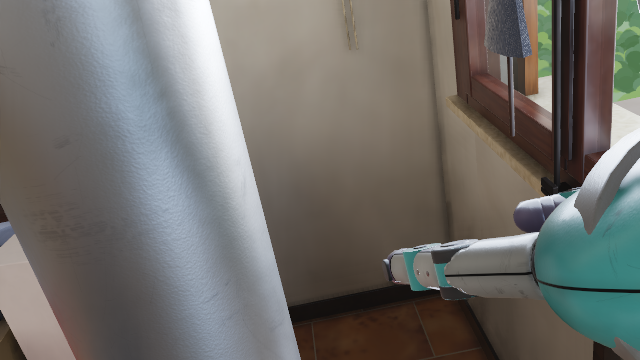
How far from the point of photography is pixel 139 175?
3.80 inches

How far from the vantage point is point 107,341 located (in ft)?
0.360

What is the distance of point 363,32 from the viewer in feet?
5.572

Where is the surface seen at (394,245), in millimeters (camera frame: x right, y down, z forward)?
(277, 244, 2027)

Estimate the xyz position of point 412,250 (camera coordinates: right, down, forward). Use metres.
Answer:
(0.036, 0.027, 0.211)

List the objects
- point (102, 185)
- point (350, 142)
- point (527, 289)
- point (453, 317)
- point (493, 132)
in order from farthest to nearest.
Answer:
point (453, 317) → point (350, 142) → point (493, 132) → point (527, 289) → point (102, 185)

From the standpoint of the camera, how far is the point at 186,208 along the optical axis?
103mm

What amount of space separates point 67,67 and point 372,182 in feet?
6.037

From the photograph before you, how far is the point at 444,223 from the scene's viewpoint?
2007 mm

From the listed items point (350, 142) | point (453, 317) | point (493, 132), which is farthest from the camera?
point (453, 317)

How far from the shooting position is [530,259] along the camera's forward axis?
0.499 feet

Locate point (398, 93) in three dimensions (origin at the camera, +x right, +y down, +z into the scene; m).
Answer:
(0.258, -0.284, 1.789)

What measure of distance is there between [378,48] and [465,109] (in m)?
0.455

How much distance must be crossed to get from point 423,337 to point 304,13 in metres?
1.169

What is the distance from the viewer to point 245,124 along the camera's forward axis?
1.786 metres

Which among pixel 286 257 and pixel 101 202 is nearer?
pixel 101 202

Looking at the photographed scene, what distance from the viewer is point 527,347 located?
138.8cm

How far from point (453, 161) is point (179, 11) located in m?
1.714

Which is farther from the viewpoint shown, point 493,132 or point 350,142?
point 350,142

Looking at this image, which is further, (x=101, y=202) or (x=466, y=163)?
(x=466, y=163)

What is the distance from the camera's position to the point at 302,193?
1907 mm

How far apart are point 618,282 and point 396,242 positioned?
1.937m

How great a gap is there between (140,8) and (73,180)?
3.1cm
